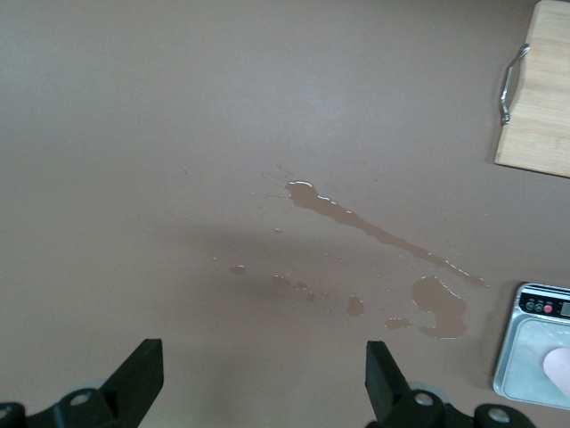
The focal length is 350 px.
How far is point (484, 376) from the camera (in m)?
0.599
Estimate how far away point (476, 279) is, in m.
0.573
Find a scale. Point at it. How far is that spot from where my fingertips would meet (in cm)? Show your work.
Where the fingertips would meet: pixel (266, 348), depth ~ 16.4 cm
Scale: pixel (533, 367), depth ~ 55.7 cm
Ahead = object depth - fingertip depth = 55.7 - 16.4 = 39.3 cm
Right of the fingertips ~ 40.9 cm
Down from the fingertips ~ 18.1 cm
Straight-line distance = sqrt(ahead**2 + right**2 + down**2) = sqrt(39.3**2 + 40.9**2 + 18.1**2) = 59.5 cm
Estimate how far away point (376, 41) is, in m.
0.522
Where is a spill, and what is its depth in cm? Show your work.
Location: (432, 296)
Opposite edges: (439, 280), (439, 338)
Apparent size = 338 - 280 = 58 px
Actual size ~ 10.3 cm
Distance from the camera = focal length * actual size / apparent size = 350 * 10.3 / 58 = 62.2 cm
